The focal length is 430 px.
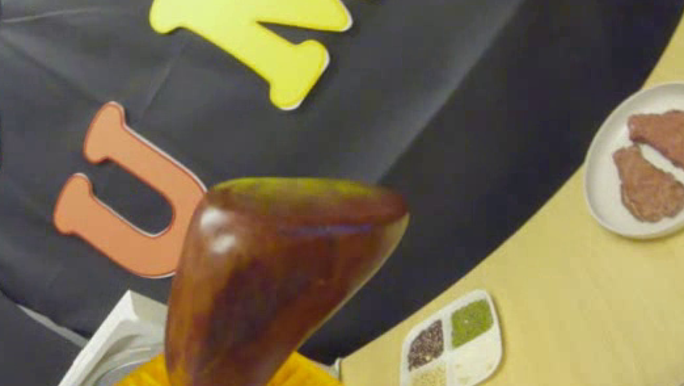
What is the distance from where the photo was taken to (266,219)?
66 millimetres

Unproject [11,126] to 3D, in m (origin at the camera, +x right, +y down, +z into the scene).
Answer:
(-0.581, -0.134, 0.570)

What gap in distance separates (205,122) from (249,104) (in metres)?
0.076

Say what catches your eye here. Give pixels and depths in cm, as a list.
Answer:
- cooker lid [109,353]: 28.4 cm
- spoon [266,294]: 6.7 cm

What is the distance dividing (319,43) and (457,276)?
0.482 metres

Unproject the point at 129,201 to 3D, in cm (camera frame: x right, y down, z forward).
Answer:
(-35.5, 1.9, 64.2)

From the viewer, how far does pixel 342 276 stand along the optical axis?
71mm

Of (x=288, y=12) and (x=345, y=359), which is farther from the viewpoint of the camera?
(x=345, y=359)

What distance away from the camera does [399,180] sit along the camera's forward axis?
2.071 ft

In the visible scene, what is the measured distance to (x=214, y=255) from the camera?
66 millimetres

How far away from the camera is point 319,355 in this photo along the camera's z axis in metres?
0.757

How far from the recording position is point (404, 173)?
628mm

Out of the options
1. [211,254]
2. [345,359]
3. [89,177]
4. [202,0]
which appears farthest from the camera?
[345,359]

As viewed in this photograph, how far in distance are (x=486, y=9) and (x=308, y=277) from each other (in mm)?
585

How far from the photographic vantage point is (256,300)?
2.66 inches

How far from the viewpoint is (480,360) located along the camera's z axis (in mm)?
473

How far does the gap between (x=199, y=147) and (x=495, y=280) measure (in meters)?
0.498

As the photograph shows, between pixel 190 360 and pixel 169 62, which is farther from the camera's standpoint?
pixel 169 62
